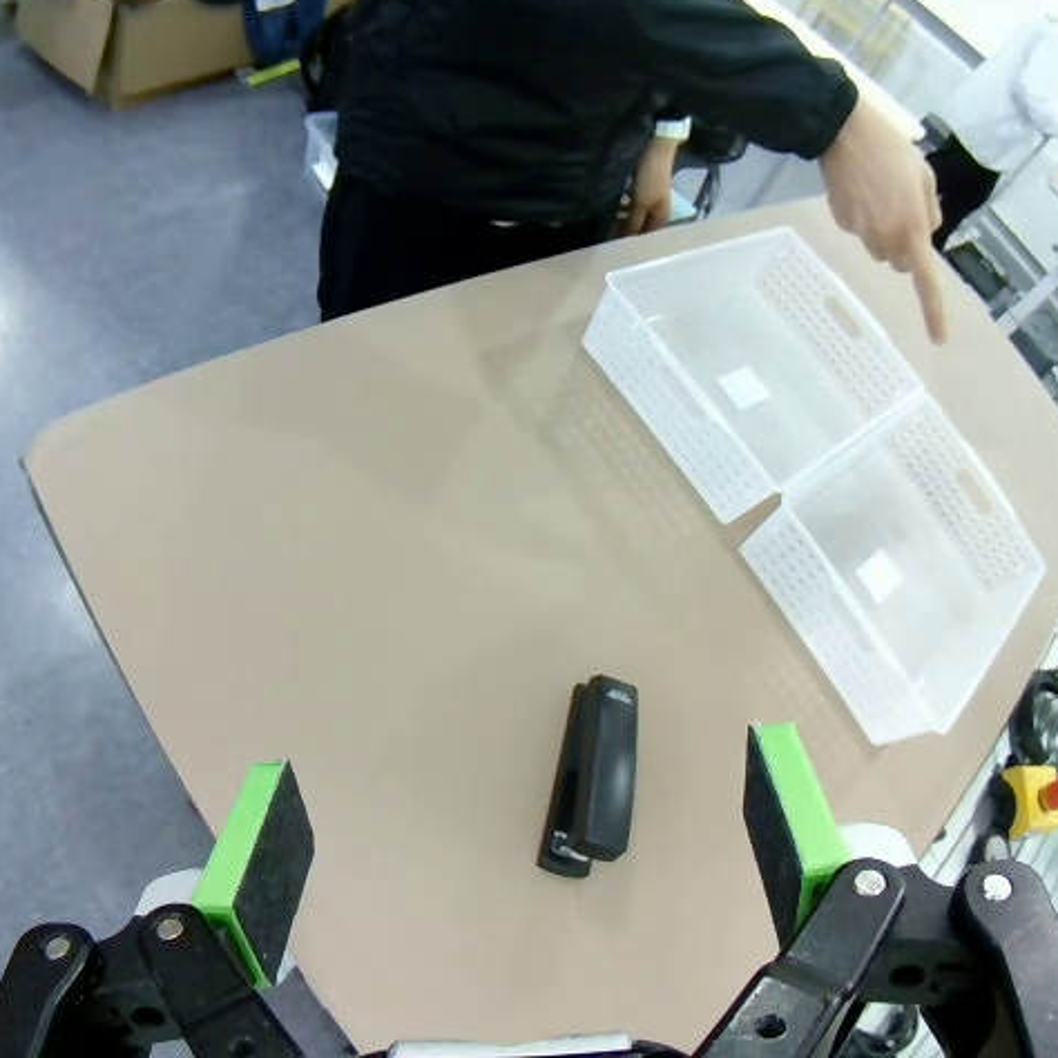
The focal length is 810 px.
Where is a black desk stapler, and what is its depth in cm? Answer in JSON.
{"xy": [592, 791], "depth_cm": 42.7}
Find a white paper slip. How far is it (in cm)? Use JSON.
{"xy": [742, 382], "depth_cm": 69.7}
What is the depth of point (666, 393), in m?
0.594
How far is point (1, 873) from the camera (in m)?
1.044
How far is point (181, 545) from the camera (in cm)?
47.3
